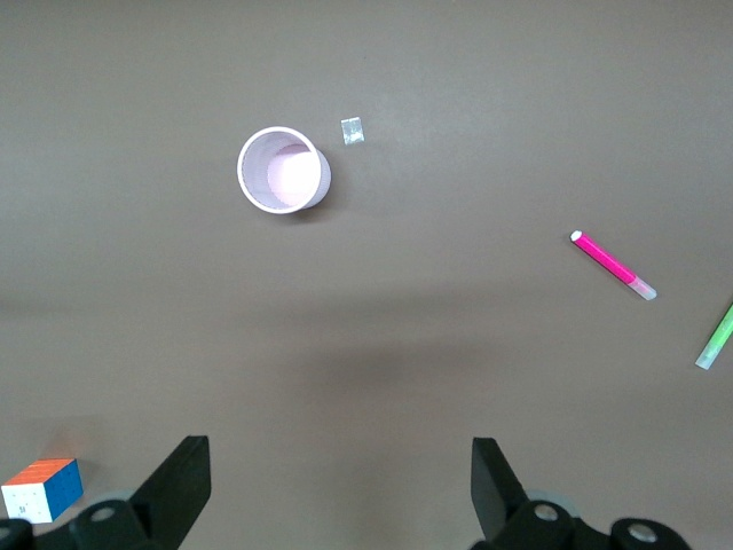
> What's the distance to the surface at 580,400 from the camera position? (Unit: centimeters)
Approximately 59.2 centimeters.
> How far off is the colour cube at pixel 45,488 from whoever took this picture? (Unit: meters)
0.610 meters from the camera.
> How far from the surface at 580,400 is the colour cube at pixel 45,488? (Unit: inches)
Just about 29.3 inches.
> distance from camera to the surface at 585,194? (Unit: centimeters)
54.2 centimeters or so.
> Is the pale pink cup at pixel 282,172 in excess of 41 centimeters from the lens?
yes
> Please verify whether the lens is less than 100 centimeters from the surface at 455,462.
yes
